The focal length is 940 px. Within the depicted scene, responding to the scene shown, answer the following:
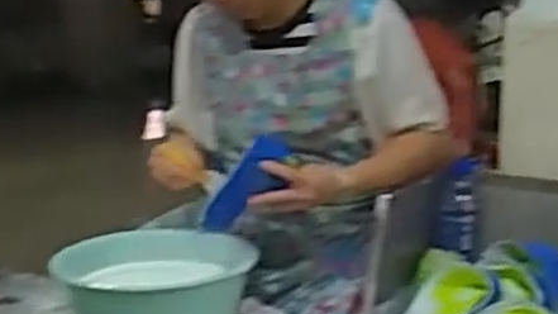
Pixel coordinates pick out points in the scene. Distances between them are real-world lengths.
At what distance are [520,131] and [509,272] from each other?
17.94 inches

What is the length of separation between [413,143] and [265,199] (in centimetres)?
29.1

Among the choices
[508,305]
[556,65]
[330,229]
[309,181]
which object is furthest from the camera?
[556,65]

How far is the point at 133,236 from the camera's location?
1.624 meters

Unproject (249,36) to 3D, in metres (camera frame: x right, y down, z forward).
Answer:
(-0.050, -0.210, 1.648)

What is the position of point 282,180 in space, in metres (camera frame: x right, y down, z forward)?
(0.006, 0.037, 1.471)

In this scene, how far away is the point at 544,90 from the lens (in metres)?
1.836

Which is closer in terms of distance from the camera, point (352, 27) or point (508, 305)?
point (508, 305)

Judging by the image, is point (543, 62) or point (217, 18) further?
point (543, 62)

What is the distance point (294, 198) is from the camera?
1.488 m

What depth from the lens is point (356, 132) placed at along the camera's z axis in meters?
1.623

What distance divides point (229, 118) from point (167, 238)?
23.5cm

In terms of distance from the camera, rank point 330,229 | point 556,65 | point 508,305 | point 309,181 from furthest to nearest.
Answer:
point 556,65 > point 330,229 > point 309,181 > point 508,305

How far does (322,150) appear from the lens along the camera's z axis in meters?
1.617

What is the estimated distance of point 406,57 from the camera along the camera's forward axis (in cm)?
162.7

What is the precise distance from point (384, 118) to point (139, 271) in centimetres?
49.2

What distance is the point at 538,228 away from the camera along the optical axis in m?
1.742

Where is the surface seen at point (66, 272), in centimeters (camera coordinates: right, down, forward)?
(-32.6, 17.8, 147.1)

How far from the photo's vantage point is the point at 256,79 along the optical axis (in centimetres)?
162.6

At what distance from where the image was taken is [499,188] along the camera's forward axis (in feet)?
5.823

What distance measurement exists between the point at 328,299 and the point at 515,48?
2.101ft

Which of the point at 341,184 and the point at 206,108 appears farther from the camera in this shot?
the point at 206,108

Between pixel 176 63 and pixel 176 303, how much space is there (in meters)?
0.471
